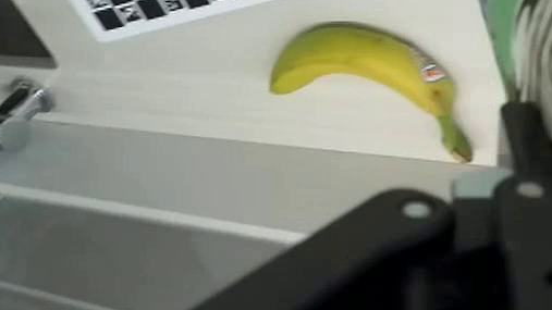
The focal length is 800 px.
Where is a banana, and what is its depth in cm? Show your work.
Pixel: (360, 60)
Edge pixels: (284, 46), (454, 107)
Apparent span = sqrt((454 - 284)^2 + (107 - 46)^2) = 181 px
Real span ≈ 15.0 cm
Depth = focal length * real span / apparent span = 800 * 15.0 / 181 = 66.3 cm
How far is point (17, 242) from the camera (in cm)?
85.1
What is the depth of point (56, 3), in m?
0.79
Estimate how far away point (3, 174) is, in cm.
93.4
